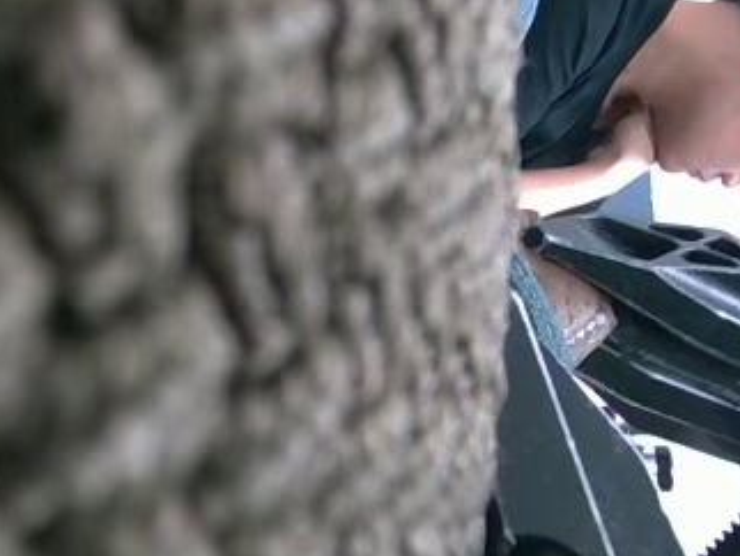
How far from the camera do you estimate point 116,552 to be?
0.050m

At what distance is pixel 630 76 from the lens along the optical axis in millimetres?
951

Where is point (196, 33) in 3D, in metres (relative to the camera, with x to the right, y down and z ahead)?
(-0.009, -0.013, 0.047)

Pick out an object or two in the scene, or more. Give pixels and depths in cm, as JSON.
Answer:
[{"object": "braid", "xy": [5, 224], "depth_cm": 4.5}]

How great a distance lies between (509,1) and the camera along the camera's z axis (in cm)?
6.9

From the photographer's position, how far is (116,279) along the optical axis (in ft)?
0.158

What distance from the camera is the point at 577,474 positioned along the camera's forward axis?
2.69 inches

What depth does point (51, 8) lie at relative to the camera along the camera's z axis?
43mm

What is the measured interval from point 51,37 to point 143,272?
0.044ft

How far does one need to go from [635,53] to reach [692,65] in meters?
0.056

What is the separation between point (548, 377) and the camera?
0.075 meters

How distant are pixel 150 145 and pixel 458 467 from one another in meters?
0.032

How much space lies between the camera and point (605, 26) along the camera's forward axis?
3.056ft

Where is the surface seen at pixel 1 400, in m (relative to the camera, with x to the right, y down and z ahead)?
(-0.019, 0.006, 0.045)
